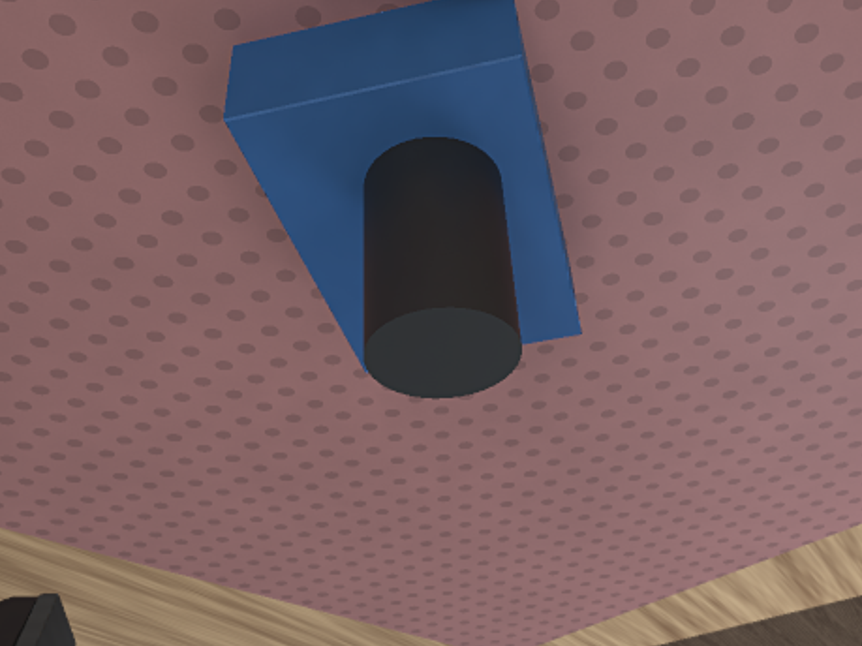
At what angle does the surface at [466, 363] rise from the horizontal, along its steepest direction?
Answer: 0°
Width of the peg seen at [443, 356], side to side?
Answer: 34 mm
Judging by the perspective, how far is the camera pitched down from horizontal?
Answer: 37°
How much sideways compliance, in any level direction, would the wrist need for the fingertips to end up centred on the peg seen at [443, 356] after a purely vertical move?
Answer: 50 mm
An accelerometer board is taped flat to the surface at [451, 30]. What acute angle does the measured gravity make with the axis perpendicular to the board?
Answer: 90°
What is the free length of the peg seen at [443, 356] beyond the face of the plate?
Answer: 49 mm
